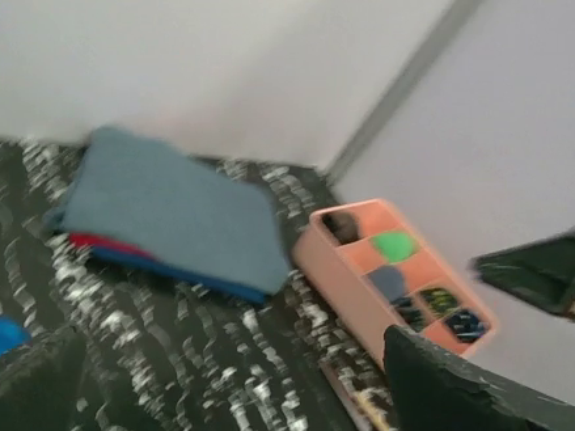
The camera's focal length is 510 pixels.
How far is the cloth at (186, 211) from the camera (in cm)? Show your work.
Physical size ≈ 30.4 cm
Endpoints: (77, 174), (281, 243)
Size in pixels = √((281 − 77)² + (243 − 174)²) = 215 px
Depth = focal length × physical size ÷ size in pixels = 510 × 30.4 ÷ 215 = 72.1 cm
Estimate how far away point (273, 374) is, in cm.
65.8
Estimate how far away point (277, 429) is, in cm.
60.5
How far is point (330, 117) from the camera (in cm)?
98.6
